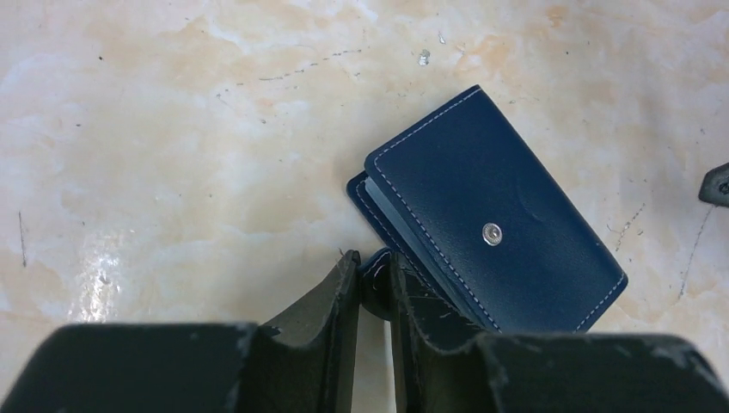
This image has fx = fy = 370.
Seen from the wrist camera, the card holder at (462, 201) is offset from the fingertips by 1.4 inches right.
The axial distance from the jaws to the card holder is 0.5 inches.
